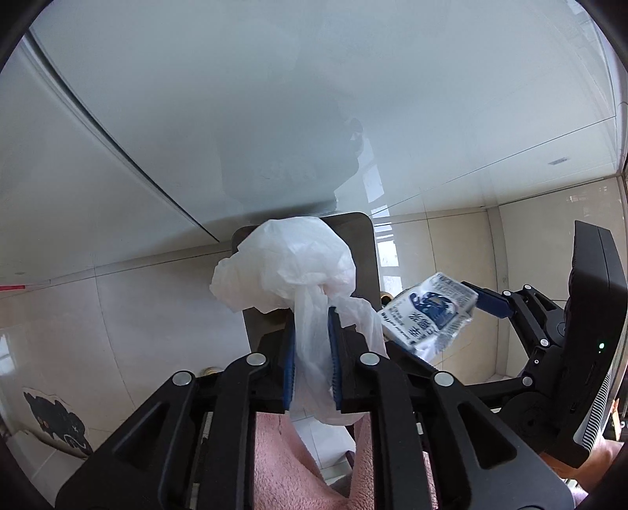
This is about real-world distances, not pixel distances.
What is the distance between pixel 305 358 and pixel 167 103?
0.124 metres

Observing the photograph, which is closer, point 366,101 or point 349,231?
point 366,101

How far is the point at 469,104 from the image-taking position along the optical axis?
0.108 meters

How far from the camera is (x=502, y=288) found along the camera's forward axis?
91.9 centimetres

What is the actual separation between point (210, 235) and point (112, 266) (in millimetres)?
427

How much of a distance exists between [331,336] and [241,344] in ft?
2.062

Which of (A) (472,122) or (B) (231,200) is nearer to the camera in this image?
(A) (472,122)

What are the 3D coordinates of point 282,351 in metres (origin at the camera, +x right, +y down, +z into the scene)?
(-0.012, 0.036, 0.083)

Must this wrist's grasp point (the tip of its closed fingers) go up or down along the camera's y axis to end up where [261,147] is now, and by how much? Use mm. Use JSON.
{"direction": "up", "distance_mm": 104}

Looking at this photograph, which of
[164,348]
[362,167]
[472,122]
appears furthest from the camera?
[164,348]

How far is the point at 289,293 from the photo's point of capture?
0.365 feet

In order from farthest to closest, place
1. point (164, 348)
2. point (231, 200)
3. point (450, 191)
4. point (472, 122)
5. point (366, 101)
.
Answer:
point (164, 348) → point (450, 191) → point (231, 200) → point (472, 122) → point (366, 101)

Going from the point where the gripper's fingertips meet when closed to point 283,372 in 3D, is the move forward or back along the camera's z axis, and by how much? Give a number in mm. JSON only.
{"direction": "back", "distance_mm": 59}

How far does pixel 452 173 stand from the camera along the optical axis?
0.929 ft

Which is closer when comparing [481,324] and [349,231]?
[349,231]

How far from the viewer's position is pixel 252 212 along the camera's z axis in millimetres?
330

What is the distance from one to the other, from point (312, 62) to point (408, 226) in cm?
79.9

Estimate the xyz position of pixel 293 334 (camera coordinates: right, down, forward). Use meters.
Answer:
(-0.009, 0.034, 0.096)

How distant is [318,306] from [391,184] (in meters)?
0.254

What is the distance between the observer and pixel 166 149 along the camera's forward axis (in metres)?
0.112

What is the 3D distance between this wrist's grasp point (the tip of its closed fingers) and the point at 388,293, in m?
0.684

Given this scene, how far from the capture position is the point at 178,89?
0.227 ft

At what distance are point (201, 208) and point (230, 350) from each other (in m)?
0.512

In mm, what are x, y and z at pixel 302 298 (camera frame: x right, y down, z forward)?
(-5, 21, 109)

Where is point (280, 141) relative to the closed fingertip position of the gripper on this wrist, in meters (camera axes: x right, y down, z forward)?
(-0.022, -0.106, 0.013)

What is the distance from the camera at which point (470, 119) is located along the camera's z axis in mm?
128

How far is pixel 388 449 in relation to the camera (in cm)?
3.9
